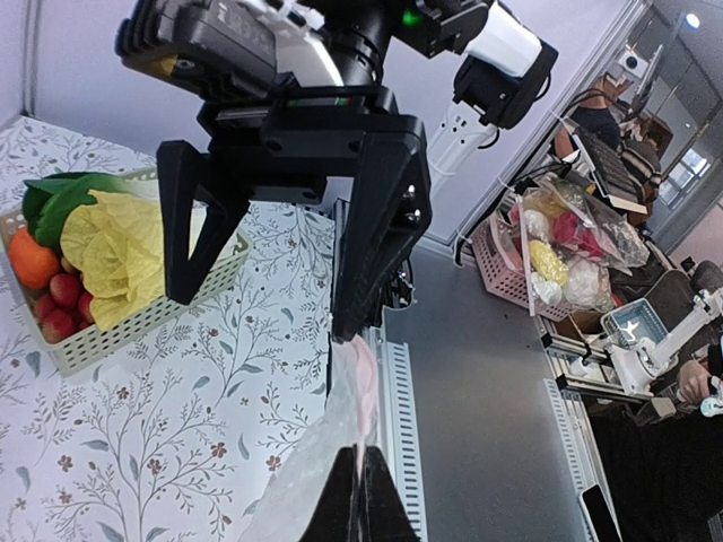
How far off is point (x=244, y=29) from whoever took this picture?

Maybe 10.1 centimetres.

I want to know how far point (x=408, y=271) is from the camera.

It's 73.1 centimetres away.

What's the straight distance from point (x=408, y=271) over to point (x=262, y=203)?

Around 30.1 centimetres.

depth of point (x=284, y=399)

Its depth is about 44.6 centimetres.

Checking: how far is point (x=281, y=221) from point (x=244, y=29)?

I get 58.1 centimetres.

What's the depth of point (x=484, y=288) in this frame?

Its depth is about 82.2 centimetres.

